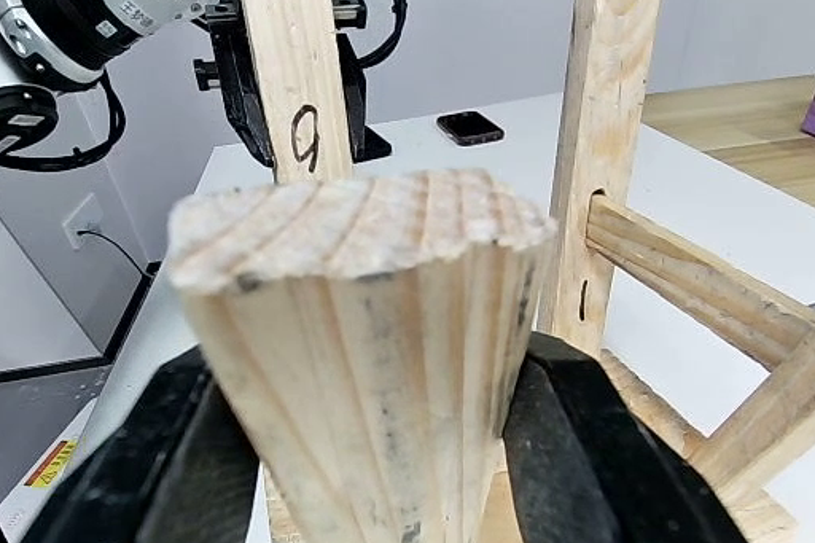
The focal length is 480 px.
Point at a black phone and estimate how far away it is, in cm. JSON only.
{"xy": [467, 129], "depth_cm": 75.1}
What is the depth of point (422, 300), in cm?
6.1
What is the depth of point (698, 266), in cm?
17.4
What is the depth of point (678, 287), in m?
0.183
